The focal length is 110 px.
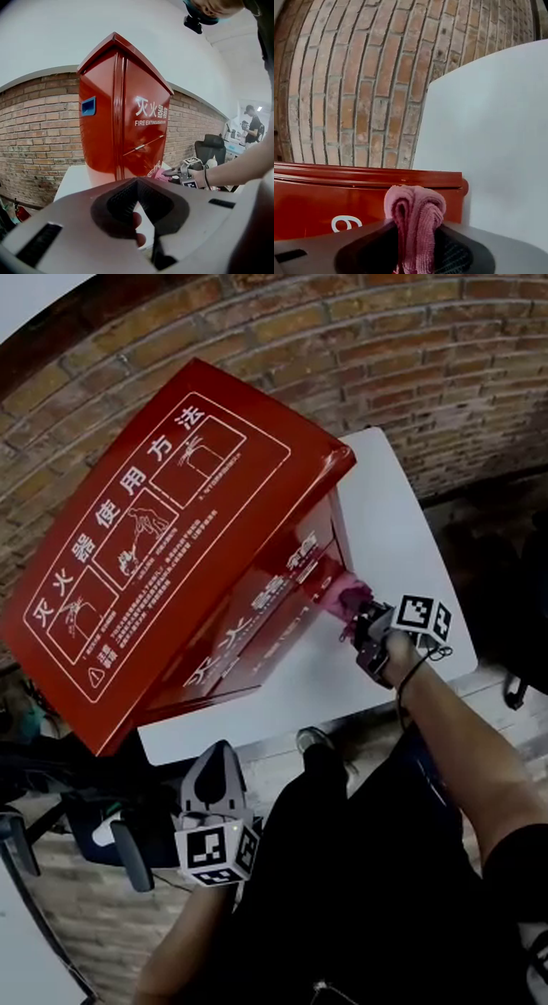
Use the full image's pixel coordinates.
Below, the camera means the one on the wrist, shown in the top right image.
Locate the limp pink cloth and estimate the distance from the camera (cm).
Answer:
[415,221], 7.0 cm

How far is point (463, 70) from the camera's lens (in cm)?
22.4

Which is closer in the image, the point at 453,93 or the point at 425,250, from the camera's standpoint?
the point at 425,250

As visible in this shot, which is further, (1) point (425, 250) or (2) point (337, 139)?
(2) point (337, 139)

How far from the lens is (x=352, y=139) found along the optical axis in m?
0.423

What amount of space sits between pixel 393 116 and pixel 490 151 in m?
0.357

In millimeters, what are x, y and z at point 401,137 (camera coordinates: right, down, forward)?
(-38, 1, 456)

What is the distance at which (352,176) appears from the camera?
116mm

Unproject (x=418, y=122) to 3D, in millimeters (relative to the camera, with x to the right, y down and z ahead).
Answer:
(31, -56, 459)

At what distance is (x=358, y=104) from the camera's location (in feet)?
1.319

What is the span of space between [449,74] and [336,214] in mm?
357

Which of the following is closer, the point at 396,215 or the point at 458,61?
the point at 396,215

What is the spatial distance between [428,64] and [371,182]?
45.6 cm

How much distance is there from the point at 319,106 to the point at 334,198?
1.356ft

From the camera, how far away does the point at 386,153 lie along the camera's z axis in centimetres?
46.0

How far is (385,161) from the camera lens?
465mm

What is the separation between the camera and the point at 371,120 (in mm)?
424

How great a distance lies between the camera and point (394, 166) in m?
0.476
